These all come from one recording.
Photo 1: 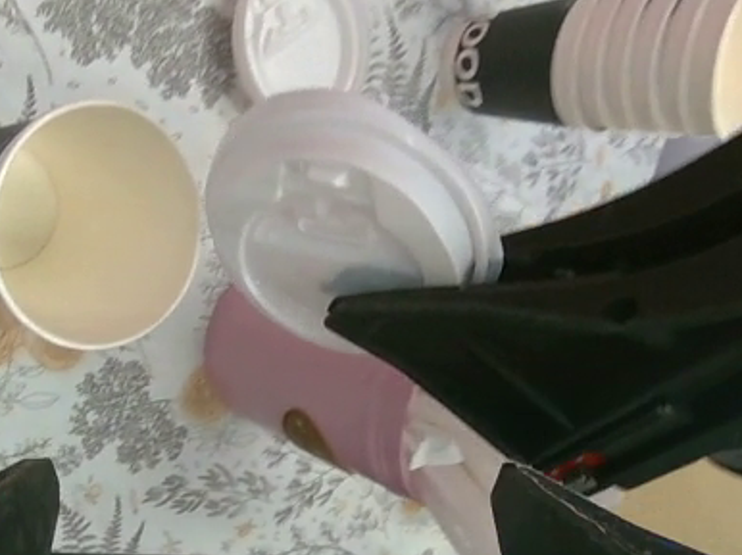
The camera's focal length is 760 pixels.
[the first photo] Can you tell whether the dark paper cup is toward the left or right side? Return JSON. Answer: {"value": "left"}
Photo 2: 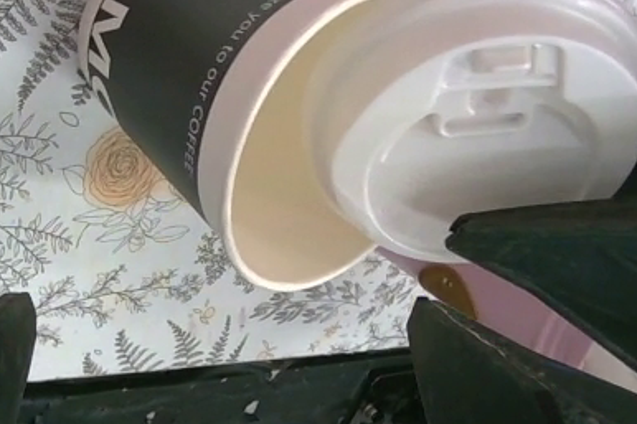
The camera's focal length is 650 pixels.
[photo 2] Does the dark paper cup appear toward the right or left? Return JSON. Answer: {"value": "left"}
